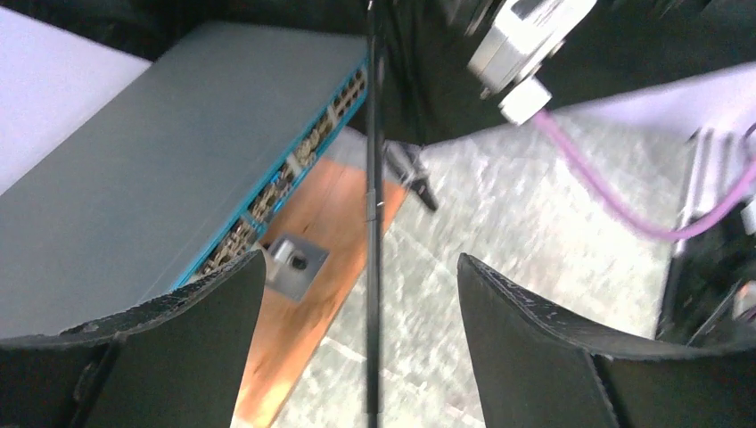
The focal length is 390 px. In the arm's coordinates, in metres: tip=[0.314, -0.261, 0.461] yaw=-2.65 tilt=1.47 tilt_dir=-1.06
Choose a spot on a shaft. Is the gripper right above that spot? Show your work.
Shaft: at (373, 223)
Going straight down, the gripper lands at: (418, 409)
Gap right in the picture ≈ 0.002 m
Gap up in the picture ≈ 0.029 m
Picture right, in the arm's axes = (cos(yaw), sin(yaw)) = (cos(-2.65), sin(-2.65)) = (-0.882, -0.472)
Picture up, in the arm's axes = (-sin(yaw), cos(yaw)) = (0.472, -0.882)
Move = gap right × picture right + gap up × picture up = 0.002 × (-0.882, -0.472) + 0.029 × (0.472, -0.882) = (0.012, -0.027) m
Goal = tip + move = (0.314, -0.261) + (0.012, -0.027) = (0.326, -0.288) m
Length of the move = √(0.012² + (-0.027)²) = 0.030 m
Lined up (within 0.02 m)? 0.030 ≥ 0.02, so no
